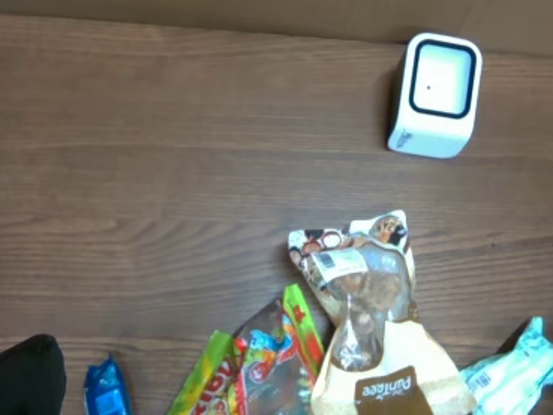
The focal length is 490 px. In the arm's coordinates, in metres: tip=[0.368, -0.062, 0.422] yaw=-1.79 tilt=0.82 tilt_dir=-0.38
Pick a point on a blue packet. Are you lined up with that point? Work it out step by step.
Blue packet: at (107, 393)
Spot straight below the gripper: (243, 366)
Offset right in the picture ≈ -0.119 m
Offset up in the picture ≈ -0.024 m
Picture right, in the arm's axes = (cos(yaw), sin(yaw)) = (cos(-1.79), sin(-1.79)) = (-0.217, -0.976)
Picture up, in the arm's axes = (-sin(yaw), cos(yaw)) = (0.976, -0.217)
Move = offset right × picture right + offset up × picture up = -0.119 × (-0.217, -0.976) + (-0.024) × (0.976, -0.217) = (0.002, 0.121) m
New position = tip + move = (0.368, -0.062) + (0.002, 0.121) = (0.370, 0.059) m
Length of the move = √(0.002² + 0.121²) = 0.121 m
Lined up (within 0.02 m)? 0.121 ≥ 0.02, so no
